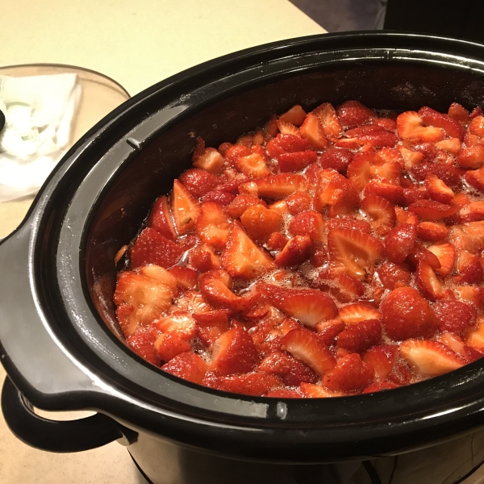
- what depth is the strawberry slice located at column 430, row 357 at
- Roughly 36 cm from the viewpoint.
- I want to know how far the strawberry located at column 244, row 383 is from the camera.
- Its depth is about 36 cm.
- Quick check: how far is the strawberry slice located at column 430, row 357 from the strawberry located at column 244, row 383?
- Somewhere around 9 cm.
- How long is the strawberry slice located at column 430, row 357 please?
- I'd put the strawberry slice located at column 430, row 357 at 3 cm.
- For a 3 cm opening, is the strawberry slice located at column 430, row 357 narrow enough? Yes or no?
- Yes
